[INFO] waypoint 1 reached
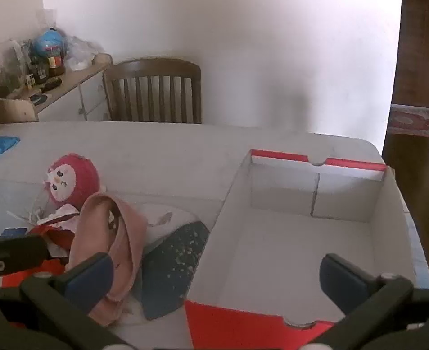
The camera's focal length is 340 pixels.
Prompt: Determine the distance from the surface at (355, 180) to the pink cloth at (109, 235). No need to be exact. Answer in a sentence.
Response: I get 0.4 meters.

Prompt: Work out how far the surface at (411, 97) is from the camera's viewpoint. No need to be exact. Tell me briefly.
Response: About 2.8 meters from the camera.

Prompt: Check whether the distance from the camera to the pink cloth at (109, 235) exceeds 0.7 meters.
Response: no

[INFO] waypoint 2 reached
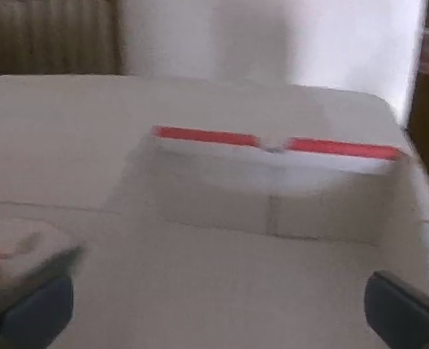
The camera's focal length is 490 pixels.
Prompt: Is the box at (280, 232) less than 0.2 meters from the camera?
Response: no

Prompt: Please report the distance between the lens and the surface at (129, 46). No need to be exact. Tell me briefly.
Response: About 1.4 meters from the camera.

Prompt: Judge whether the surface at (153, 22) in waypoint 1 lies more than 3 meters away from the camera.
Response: no

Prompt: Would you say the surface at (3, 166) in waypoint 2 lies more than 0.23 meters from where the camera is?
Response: yes

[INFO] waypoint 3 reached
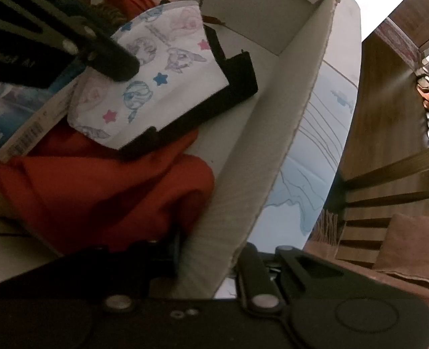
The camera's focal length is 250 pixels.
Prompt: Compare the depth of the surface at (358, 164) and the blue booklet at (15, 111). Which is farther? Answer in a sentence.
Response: The surface at (358, 164) is deeper.

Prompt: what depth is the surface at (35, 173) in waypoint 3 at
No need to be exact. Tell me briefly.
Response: 0.1 meters, roughly.

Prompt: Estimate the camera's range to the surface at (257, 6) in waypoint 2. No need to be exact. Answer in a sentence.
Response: The surface at (257, 6) in waypoint 2 sits about 1.3 meters away.

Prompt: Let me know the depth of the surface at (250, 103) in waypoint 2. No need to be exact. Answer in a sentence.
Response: The surface at (250, 103) in waypoint 2 sits about 0.7 meters away.

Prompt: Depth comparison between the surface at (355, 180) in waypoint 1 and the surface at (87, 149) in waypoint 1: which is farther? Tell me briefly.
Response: the surface at (87, 149) in waypoint 1

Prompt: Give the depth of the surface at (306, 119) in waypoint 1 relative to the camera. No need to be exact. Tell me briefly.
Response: 1.5 meters.

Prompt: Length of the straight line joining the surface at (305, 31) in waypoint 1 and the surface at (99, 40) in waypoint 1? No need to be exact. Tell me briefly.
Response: Looks like 0.9 meters.

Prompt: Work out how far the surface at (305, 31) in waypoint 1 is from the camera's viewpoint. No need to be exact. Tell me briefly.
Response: Maybe 1.3 meters.

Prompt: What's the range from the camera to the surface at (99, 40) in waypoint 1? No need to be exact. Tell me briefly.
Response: Around 1.4 meters.

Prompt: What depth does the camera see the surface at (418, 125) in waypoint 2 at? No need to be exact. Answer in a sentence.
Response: I'd estimate 2.0 meters.

